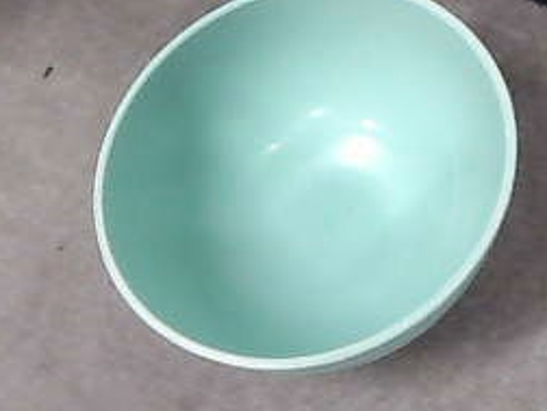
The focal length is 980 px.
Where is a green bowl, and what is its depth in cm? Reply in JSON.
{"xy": [307, 166], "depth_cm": 33.1}
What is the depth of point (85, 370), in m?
0.343
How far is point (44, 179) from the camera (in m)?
0.374
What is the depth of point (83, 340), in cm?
34.7
